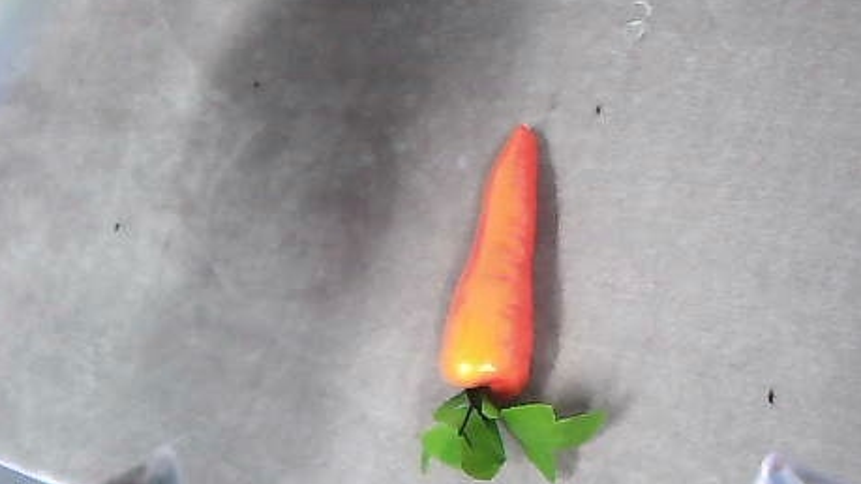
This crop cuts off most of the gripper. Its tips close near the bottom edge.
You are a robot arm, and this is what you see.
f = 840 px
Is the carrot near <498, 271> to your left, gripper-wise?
No.
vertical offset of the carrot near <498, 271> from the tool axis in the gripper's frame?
For the arm to point straight at the carrot near <498, 271>, its up/down shift in the gripper frame is 4.8 centimeters down.
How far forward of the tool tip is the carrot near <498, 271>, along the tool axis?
Along the gripper's pointing direction, the carrot near <498, 271> lies ahead of the fingertips by 25.1 centimeters.
